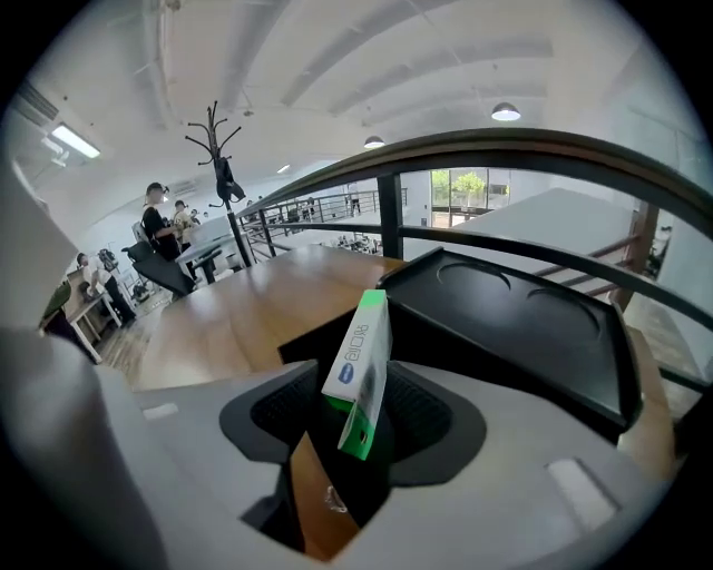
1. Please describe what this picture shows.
A wide-angle view from a gripper shows a small box held above a wooden table beside a black tray, with a railing and several people in a bright, open indoor space behind.
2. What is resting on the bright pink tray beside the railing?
The tray beside the railing is black rather than pink, and it appears to be empty.
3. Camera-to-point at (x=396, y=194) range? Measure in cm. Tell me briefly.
About 43.7 cm.
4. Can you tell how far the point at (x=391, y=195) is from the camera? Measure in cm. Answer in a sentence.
I'd estimate 44.1 cm.
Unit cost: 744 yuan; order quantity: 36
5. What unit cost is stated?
744 yuan
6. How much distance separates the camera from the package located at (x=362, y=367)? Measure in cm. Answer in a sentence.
It's roughly 9.2 cm from the lens.
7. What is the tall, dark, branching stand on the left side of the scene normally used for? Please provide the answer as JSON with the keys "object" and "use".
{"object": "coat rack", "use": "hanging coats, hats and bags"}
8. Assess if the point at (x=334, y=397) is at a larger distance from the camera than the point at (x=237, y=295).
No.
